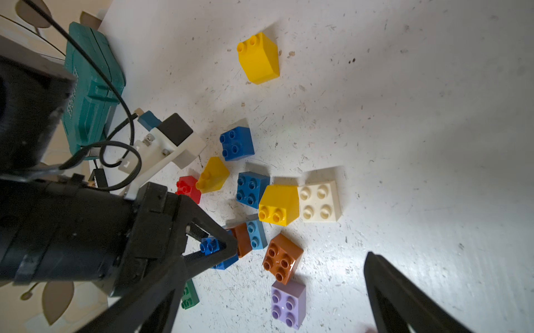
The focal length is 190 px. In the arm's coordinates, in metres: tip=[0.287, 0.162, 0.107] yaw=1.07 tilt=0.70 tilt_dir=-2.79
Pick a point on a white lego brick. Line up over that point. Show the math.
White lego brick: at (318, 196)
Spot straight below the gripper: (322, 222)
Gap right in the picture ≈ -0.003 m
Gap up in the picture ≈ 0.022 m
Picture right, in the arm's axes = (cos(yaw), sin(yaw)) = (cos(1.07), sin(1.07)) = (0.480, 0.877)
Picture up, in the arm's axes = (-sin(yaw), cos(yaw)) = (-0.877, 0.480)
Move = gap right · picture right + gap up · picture up = -0.003 · (0.480, 0.877) + 0.022 · (-0.877, 0.480) = (-0.021, 0.008) m
Target = tip + move = (0.287, 0.162) + (-0.021, 0.008) = (0.266, 0.170) m
Length of the move = √((-0.021)² + 0.008²) = 0.022 m
Already lined up (within 0.02 m)? 0.022 ≥ 0.02, so no
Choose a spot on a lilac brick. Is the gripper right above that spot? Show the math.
Lilac brick: at (288, 300)
Spot straight below the gripper: (322, 222)
Gap right in the picture ≈ -0.033 m
Gap up in the picture ≈ -0.079 m
Picture right, in the arm's axes = (cos(yaw), sin(yaw)) = (cos(1.07), sin(1.07)) = (0.480, 0.877)
Picture up, in the arm's axes = (-sin(yaw), cos(yaw)) = (-0.877, 0.480)
Move = gap right · picture right + gap up · picture up = -0.033 · (0.480, 0.877) + (-0.079) · (-0.877, 0.480) = (0.053, -0.067) m
Target = tip + move = (0.287, 0.162) + (0.053, -0.067) = (0.340, 0.095) m
Length of the move = √(0.053² + (-0.067)²) = 0.085 m
Lined up (within 0.02 m)? 0.085 ≥ 0.02, so no
